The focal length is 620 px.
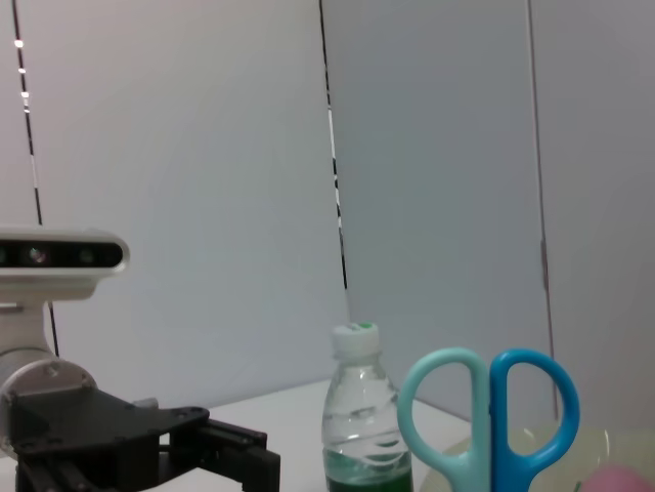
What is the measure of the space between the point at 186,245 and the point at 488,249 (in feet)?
1.335

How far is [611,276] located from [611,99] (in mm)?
143

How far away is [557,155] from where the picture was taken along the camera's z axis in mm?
552

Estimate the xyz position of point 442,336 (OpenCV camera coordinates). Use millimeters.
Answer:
(128, 105, 735)

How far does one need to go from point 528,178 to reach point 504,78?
0.100m

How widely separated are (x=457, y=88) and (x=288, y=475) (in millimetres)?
433

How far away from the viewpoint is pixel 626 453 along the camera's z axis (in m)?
0.495

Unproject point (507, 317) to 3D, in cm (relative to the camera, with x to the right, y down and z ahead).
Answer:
(17.6, 7.1, 63.3)

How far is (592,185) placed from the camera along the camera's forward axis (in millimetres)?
524

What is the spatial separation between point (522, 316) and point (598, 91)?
22.3 cm

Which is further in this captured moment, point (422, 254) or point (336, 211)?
point (336, 211)

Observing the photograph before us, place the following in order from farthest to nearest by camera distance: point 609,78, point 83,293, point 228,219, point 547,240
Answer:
1. point 228,219
2. point 547,240
3. point 609,78
4. point 83,293

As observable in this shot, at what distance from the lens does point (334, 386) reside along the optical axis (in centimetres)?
41.6

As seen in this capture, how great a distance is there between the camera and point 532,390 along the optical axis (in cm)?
61.5

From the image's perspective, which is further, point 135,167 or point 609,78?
point 135,167

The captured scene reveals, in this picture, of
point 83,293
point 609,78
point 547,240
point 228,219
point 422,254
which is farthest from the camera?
point 228,219

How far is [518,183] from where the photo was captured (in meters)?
0.598

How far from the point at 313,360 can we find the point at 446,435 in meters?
0.288

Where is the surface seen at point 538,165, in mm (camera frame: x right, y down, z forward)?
(188, -75, 572)

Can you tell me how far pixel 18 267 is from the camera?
0.332 meters

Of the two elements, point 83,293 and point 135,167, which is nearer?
point 83,293

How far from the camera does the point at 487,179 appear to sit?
63.3 centimetres

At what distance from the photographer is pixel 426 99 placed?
27.86 inches
